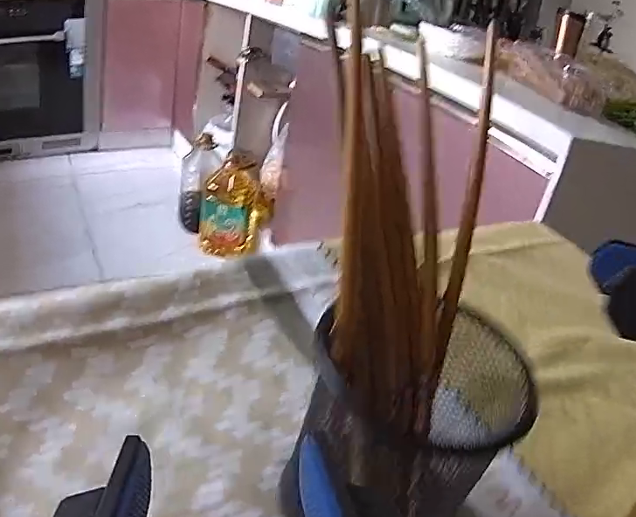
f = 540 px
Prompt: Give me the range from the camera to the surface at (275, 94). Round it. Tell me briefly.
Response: Approximately 1.7m.

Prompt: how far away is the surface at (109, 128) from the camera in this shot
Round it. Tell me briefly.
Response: 2.2m, roughly.

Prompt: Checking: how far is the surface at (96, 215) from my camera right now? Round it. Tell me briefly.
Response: I'd say 1.8m.

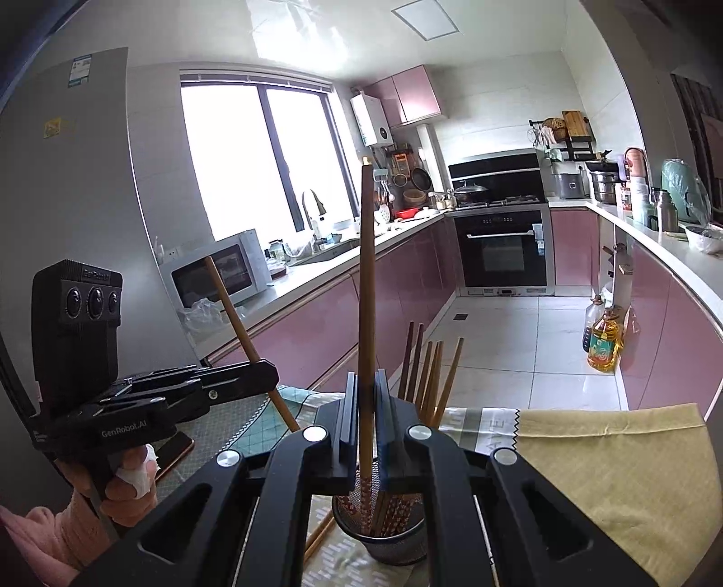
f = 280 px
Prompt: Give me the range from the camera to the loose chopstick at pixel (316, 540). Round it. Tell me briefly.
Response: Approximately 0.2m.

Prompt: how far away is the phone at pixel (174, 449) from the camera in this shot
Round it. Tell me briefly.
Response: 0.4m, roughly.

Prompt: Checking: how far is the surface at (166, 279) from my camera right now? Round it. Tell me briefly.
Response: I'd say 0.8m.

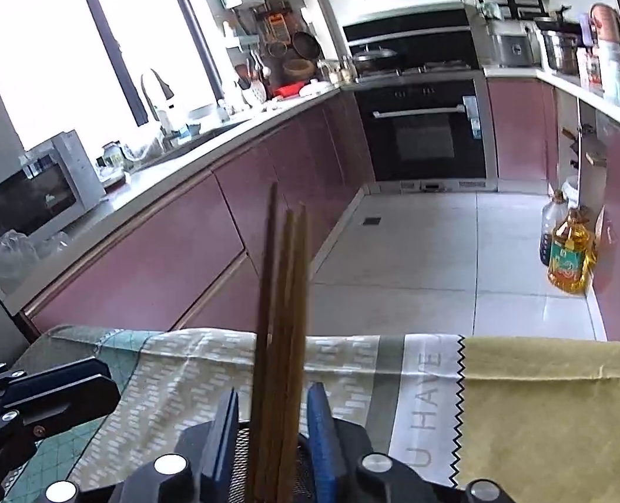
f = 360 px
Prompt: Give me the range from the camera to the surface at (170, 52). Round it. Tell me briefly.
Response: Approximately 1.8m.

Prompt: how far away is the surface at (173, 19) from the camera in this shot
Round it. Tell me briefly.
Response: 1.8m, roughly.

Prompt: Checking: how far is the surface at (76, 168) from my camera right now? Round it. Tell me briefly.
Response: I'd say 0.8m.

